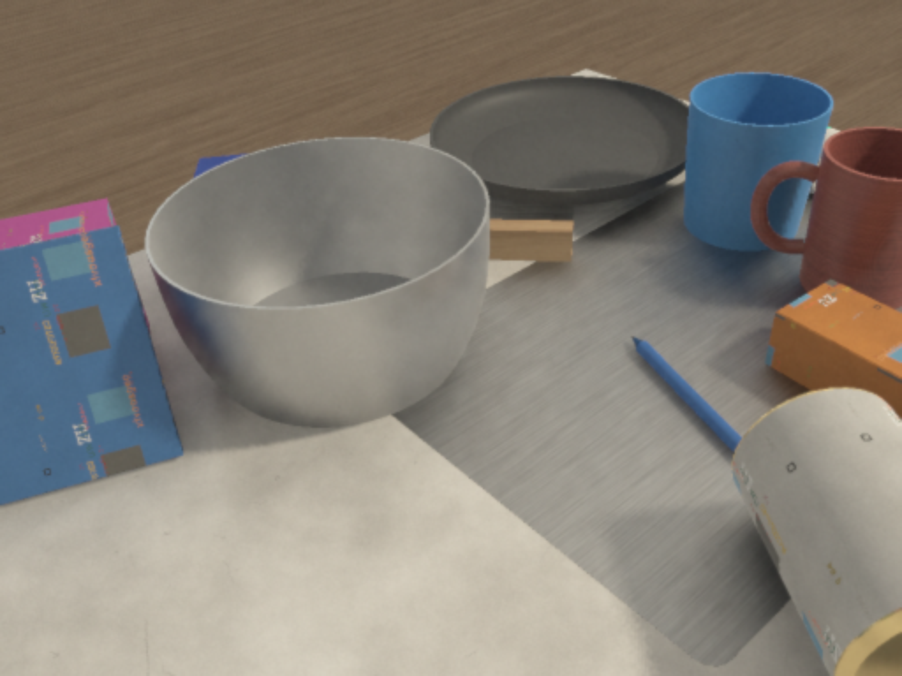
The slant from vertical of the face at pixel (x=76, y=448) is 24°.
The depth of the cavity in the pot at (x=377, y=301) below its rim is 90 mm.
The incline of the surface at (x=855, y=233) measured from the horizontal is 89°.
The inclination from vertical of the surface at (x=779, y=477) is 32°.
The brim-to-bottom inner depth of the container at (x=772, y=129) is 88 mm.
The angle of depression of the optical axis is 37°.
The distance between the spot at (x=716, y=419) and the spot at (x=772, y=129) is 196 mm.
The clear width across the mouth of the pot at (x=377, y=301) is 183 mm.
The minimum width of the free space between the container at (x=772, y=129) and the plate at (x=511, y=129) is 12 mm.
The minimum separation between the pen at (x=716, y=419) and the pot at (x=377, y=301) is 92 mm.
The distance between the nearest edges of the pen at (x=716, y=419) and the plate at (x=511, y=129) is 140 mm.
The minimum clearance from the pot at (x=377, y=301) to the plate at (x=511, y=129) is 87 mm.
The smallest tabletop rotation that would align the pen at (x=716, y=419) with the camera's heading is 19°.
